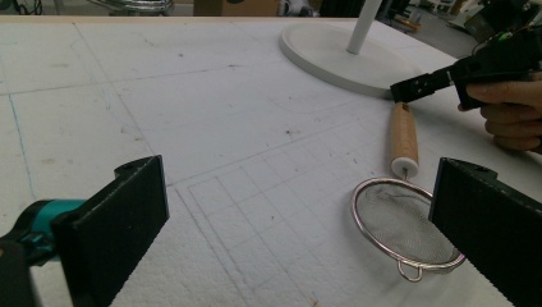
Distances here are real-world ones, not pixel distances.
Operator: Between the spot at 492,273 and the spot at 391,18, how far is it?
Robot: 155.8 in.
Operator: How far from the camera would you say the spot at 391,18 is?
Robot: 132.5 in.
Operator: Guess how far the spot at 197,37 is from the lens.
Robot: 13.6 in.
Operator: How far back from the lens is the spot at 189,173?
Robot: 7.1 in.
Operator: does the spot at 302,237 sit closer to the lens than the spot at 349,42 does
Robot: Yes.
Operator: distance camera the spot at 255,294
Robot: 5.2 in.
